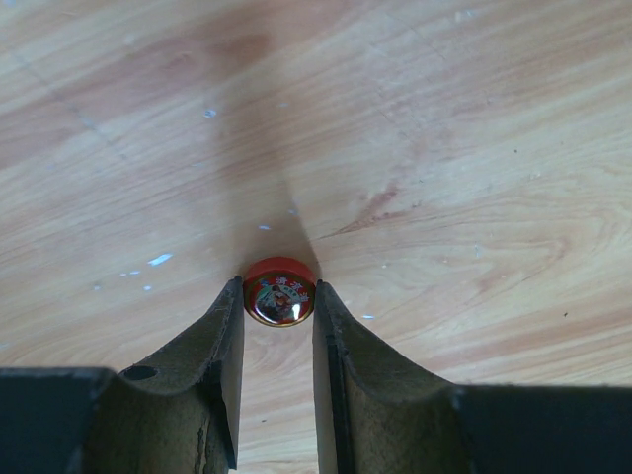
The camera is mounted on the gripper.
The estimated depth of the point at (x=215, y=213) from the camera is 13.7 cm.
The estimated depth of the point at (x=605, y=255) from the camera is 15.8 cm.
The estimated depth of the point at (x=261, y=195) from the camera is 13.5 cm.
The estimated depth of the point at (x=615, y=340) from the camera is 17.9 cm.
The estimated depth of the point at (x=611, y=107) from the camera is 13.1 cm.
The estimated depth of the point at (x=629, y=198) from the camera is 14.7 cm.
